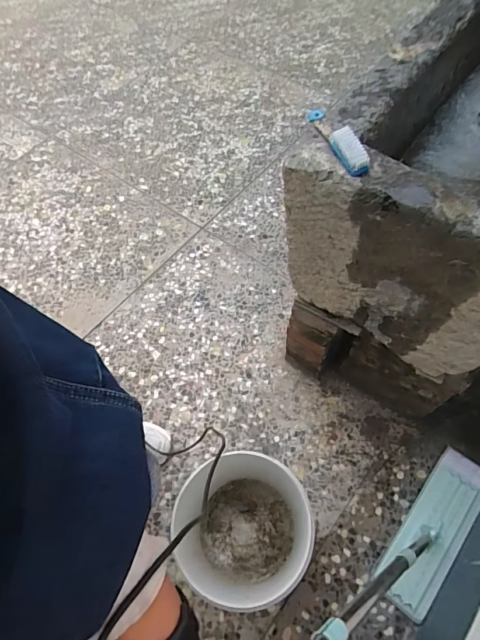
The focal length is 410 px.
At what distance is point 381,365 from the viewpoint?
0.970 metres

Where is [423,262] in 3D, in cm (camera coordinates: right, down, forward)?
(26.7, -8.4, 59.7)

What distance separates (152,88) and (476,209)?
6.091 ft

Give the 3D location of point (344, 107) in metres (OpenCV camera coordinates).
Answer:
(0.173, -0.352, 0.677)

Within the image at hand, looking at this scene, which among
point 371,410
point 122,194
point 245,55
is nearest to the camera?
point 371,410

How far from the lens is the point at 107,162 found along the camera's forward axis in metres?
1.710

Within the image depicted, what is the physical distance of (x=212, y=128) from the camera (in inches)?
71.22

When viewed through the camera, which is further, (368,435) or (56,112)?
(56,112)

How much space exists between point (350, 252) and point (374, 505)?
67.0 cm

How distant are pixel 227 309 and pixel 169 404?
13.87 inches

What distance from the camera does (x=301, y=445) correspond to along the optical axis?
3.569 feet

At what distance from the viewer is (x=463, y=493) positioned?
3.206 ft

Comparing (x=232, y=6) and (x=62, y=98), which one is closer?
(x=62, y=98)

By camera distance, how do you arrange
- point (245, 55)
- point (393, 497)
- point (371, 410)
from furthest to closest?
point (245, 55) → point (371, 410) → point (393, 497)

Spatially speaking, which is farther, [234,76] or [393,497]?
[234,76]

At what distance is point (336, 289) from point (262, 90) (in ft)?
5.086

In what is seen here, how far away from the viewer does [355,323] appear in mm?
852

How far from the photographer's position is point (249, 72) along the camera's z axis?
2.028m

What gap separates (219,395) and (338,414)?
1.097 feet

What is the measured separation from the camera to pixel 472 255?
537mm

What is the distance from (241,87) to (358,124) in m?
1.543

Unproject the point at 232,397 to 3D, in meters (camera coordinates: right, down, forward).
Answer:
(-0.022, 0.221, 1.167)

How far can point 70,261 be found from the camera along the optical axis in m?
1.449
